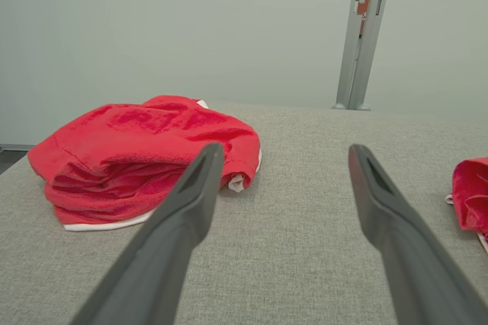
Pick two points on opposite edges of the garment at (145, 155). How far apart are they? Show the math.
Actual span ≈ 18.9 cm
Edge pixels: (44, 188), (246, 124)
Span in pixels = √((246 - 44)² + (188 - 124)²) = 212 px
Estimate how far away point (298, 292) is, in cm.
20.7
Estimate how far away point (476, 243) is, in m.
0.244
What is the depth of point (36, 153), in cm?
27.6
